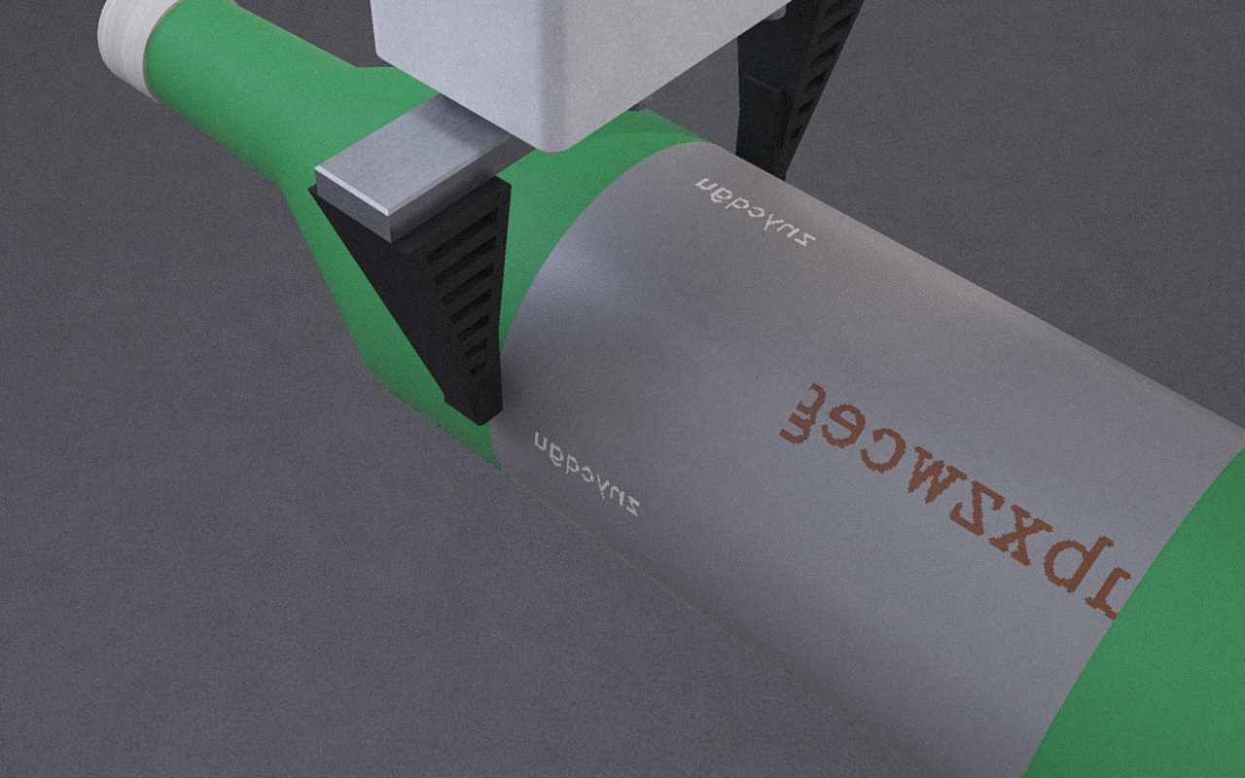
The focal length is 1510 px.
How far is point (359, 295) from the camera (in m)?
0.284
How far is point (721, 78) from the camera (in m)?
2.310
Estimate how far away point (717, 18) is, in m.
0.227
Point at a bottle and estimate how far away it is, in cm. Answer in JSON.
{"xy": [800, 428], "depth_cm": 23.6}
